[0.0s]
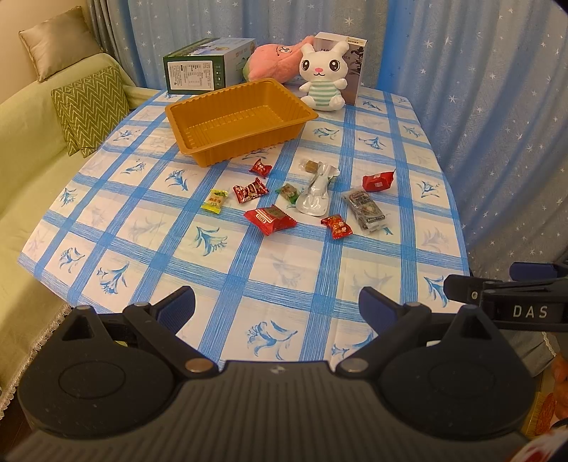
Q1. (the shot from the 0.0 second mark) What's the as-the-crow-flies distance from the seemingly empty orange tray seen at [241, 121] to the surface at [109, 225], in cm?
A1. I'd say 37.5cm.

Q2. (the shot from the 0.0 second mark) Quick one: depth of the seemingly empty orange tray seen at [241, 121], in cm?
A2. The depth is 58.6cm.

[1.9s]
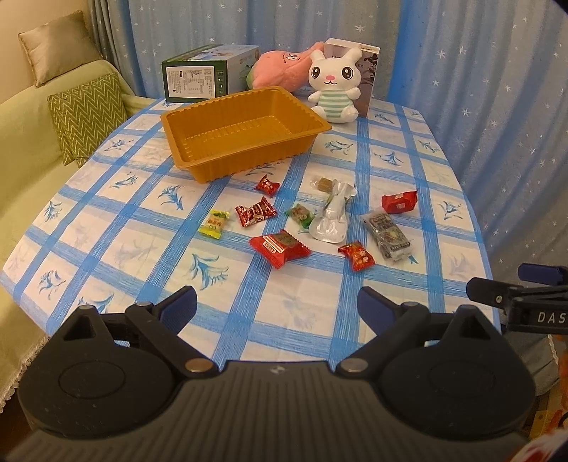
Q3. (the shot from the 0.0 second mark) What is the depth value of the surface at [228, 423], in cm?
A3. 4.1cm, roughly.

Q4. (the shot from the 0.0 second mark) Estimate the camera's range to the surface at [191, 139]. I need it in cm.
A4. 54.4cm.

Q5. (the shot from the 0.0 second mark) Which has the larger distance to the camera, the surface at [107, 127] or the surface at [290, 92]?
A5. It's the surface at [107, 127].

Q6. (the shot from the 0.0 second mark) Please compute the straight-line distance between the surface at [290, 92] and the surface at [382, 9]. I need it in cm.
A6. They're about 47.2cm apart.

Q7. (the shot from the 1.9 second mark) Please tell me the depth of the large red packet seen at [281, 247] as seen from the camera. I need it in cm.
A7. About 30.5cm from the camera.

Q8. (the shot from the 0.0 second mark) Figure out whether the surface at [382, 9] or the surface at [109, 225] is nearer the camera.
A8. The surface at [109, 225], I think.

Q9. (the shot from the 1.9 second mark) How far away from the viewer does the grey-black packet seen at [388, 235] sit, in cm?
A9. Looks like 34.3cm.

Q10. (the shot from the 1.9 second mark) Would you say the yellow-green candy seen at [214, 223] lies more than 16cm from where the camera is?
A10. yes

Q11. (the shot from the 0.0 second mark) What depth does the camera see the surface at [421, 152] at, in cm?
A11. Roughly 54.6cm from the viewpoint.

